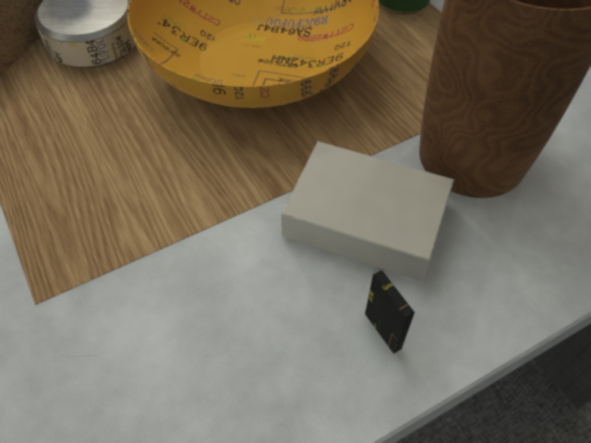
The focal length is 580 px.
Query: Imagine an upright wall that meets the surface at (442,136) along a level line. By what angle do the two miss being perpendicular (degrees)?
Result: 87 degrees
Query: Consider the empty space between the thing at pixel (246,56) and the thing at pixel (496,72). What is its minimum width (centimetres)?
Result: 5.9 cm
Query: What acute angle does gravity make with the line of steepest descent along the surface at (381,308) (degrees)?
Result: 0 degrees
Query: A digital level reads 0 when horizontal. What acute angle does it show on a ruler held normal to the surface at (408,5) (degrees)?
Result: 0 degrees
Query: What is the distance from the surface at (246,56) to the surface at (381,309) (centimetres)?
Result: 28.1 cm
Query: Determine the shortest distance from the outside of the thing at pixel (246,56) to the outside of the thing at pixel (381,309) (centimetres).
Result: 16.0 cm
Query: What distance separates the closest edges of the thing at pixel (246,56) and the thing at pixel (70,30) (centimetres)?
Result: 1.6 cm
